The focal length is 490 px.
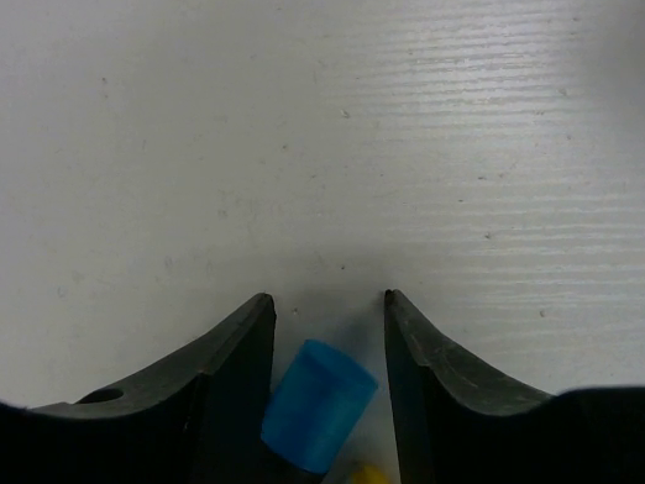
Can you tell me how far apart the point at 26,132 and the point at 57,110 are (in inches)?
0.55

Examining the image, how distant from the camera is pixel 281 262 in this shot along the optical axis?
15.4 cm

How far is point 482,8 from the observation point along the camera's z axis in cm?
13.6

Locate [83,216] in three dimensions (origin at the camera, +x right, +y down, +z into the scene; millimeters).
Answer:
(-80, -9, 167)

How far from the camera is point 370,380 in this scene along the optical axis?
147 millimetres

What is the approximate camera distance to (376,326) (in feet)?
0.49

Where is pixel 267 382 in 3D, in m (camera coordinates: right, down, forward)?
(-0.015, 0.038, 0.132)

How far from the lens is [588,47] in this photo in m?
0.13

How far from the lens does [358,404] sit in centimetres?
14.3

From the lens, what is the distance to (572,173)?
135 millimetres

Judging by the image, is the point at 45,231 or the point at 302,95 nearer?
the point at 302,95

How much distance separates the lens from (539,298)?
0.460 ft

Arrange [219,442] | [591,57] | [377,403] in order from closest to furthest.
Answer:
[219,442], [591,57], [377,403]

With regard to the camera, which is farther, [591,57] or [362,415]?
[362,415]

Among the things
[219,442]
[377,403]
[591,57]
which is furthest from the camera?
[377,403]

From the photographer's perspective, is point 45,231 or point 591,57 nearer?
point 591,57

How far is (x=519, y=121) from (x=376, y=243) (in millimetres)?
54

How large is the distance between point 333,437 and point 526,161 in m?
0.10

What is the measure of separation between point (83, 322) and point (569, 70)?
0.568 feet

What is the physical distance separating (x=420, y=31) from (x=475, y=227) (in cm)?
5.9

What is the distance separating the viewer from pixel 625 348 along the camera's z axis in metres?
0.14

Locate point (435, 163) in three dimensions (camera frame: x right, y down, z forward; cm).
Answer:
(3.3, -2.3, 14.2)
